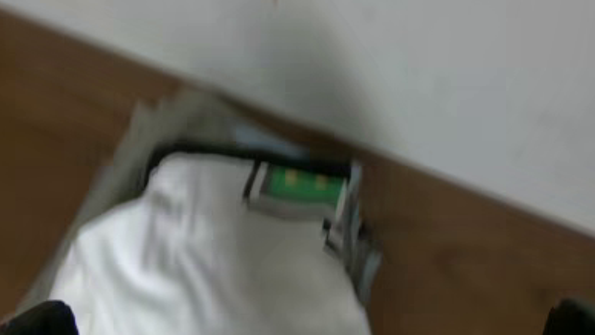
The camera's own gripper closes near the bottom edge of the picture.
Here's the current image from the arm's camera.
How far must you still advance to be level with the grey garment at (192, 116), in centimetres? About 39.1 centimetres.
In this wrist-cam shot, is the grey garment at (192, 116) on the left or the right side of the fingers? Left.
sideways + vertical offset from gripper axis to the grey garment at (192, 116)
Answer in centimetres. Left 12.2 centimetres / down 11.9 centimetres.
